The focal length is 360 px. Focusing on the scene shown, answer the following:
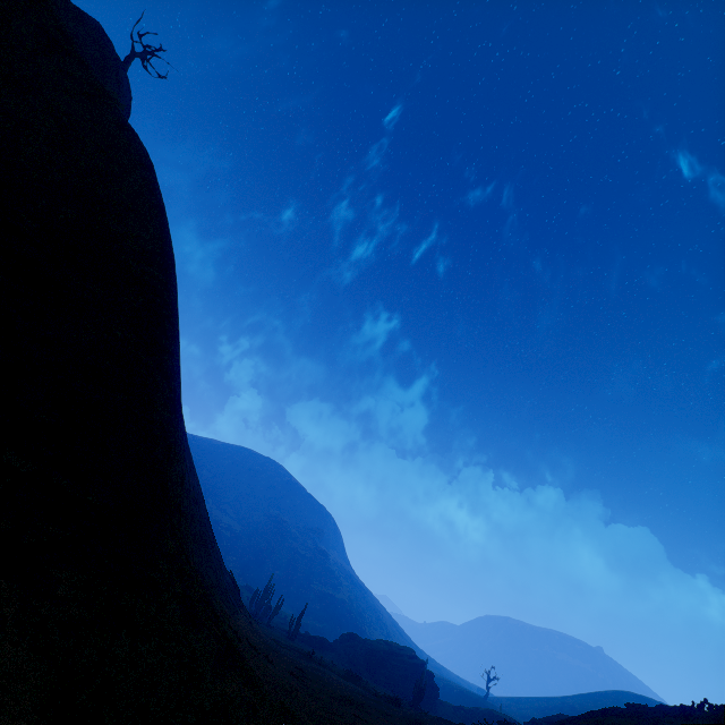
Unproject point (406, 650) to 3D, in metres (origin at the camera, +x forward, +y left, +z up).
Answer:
(50.00, -6.02, -39.77)

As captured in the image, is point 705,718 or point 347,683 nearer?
point 705,718

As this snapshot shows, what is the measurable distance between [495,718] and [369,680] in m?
18.8

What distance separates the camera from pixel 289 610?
247ft

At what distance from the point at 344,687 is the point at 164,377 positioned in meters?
22.4

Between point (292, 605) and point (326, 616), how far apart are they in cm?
767

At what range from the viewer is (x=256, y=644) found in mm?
16641

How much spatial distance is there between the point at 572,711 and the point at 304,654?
78.6 meters

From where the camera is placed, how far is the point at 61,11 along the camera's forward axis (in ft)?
53.6

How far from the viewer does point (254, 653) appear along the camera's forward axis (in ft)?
39.7

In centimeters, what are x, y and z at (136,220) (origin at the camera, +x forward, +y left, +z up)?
(1073, 669, 421)

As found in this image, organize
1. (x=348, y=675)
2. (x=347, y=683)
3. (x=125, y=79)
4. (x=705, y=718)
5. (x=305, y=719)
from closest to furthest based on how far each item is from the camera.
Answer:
(x=305, y=719) → (x=705, y=718) → (x=125, y=79) → (x=347, y=683) → (x=348, y=675)

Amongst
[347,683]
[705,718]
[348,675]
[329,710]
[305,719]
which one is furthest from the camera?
[348,675]

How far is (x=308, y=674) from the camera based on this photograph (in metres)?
18.2

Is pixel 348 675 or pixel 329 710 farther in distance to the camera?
pixel 348 675

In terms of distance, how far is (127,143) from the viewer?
452 inches

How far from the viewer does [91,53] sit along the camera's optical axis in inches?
677

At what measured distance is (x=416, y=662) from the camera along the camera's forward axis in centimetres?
4753

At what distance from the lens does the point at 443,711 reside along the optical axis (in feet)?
160

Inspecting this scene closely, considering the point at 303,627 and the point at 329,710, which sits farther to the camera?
the point at 303,627

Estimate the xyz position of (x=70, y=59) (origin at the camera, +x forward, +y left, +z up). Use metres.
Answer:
(11.21, 9.02, 9.37)

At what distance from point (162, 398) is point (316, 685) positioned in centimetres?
1530

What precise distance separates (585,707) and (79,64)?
377 feet
